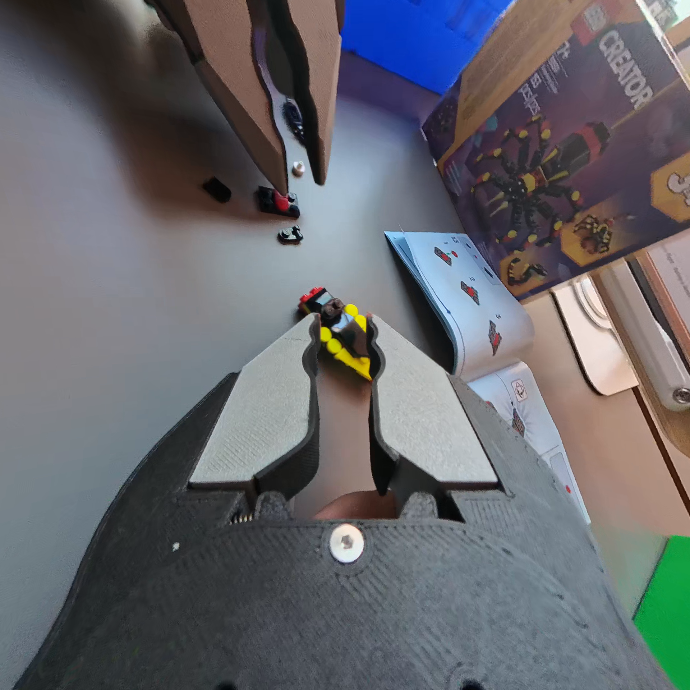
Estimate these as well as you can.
> Quick one: depth of the grey table at (112, 336), in centimeters? Round it.
12
> Please determine how far apart the grey table at (112, 336) and the open white instruction booklet at (481, 298) are. I need it in centimeters. Round it.
22
> Which is further into the scene, the open white instruction booklet at (481, 298) or point (54, 273)?
open white instruction booklet at (481, 298)
